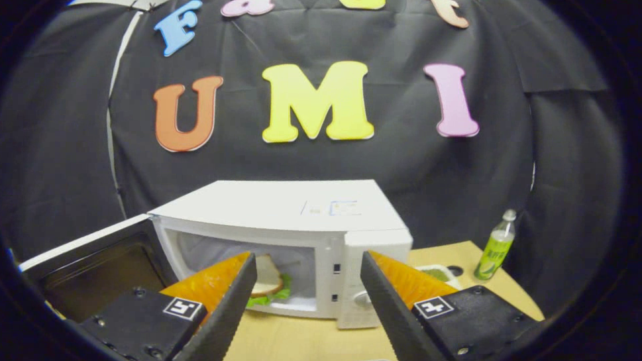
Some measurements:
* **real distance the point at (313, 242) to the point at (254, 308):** 25cm
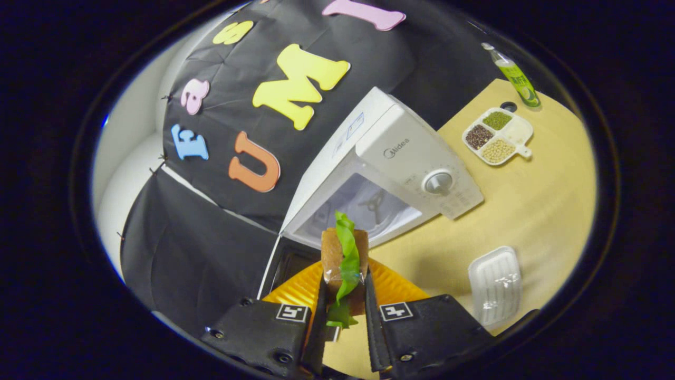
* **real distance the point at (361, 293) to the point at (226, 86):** 90cm
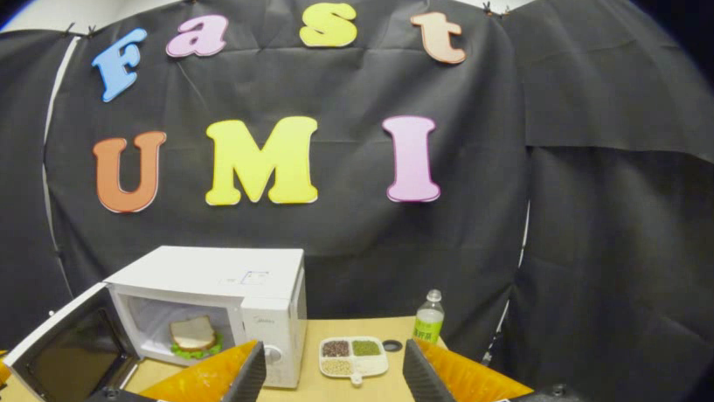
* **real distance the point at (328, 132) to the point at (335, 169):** 14cm
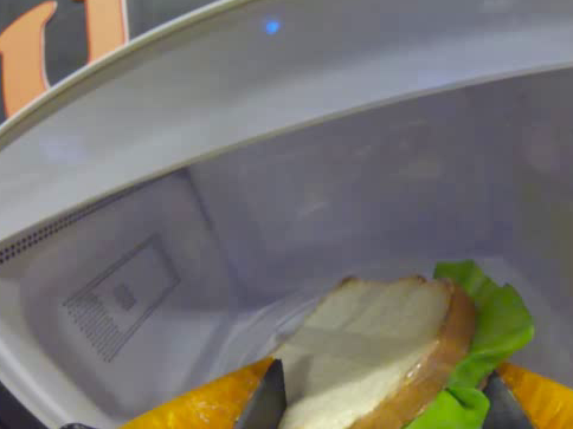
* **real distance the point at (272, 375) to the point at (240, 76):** 12cm
